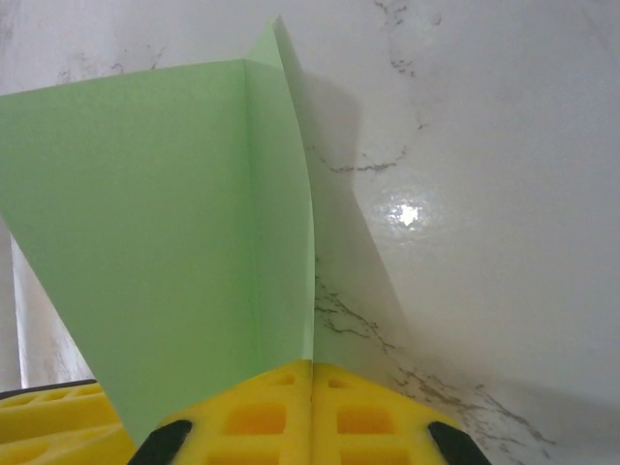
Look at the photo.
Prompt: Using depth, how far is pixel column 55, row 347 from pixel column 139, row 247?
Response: 34 centimeters

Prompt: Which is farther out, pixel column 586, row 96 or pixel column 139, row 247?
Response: Pixel column 139, row 247

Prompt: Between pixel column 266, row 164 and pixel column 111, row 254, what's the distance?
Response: 5 centimeters

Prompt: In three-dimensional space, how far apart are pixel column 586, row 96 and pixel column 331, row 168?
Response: 5 centimeters

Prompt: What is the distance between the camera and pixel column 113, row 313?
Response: 9 centimeters

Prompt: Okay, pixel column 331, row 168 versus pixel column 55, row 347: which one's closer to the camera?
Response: Pixel column 331, row 168

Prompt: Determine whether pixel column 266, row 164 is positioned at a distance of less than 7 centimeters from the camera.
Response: No

